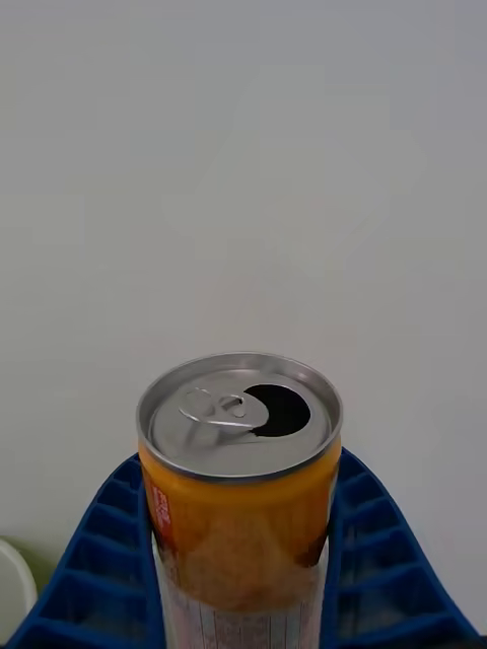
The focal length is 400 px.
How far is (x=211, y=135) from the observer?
0.18 metres

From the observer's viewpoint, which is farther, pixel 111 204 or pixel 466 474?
pixel 466 474

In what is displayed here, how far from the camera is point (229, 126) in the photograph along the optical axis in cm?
18.1

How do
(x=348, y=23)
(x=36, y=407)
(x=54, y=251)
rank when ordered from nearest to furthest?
(x=348, y=23)
(x=54, y=251)
(x=36, y=407)

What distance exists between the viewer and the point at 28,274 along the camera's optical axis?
0.21 metres

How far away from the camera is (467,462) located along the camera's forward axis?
251 mm

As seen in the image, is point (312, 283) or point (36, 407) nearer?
point (312, 283)

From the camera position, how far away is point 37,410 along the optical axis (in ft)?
0.79

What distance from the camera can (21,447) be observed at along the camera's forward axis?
25.1 centimetres

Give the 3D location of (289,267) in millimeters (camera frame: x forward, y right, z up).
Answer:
(205, 26, 31)

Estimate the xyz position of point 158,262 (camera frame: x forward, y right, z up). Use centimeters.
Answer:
(20.5, -4.1, 3.4)

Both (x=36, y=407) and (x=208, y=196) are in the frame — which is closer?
(x=208, y=196)

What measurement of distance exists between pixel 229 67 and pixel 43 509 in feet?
0.96

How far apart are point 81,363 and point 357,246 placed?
0.16 m

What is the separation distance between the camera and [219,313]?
21.5cm

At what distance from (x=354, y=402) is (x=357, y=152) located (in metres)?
0.14

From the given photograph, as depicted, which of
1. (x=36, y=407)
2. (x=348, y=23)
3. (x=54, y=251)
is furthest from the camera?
(x=36, y=407)

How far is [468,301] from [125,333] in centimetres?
18.6

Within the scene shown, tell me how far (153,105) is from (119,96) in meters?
0.02

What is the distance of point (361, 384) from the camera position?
0.755 ft

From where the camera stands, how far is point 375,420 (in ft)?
0.79

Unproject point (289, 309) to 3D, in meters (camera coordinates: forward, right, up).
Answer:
(0.214, 0.027, 0.009)

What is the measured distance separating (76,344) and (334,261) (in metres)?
0.15
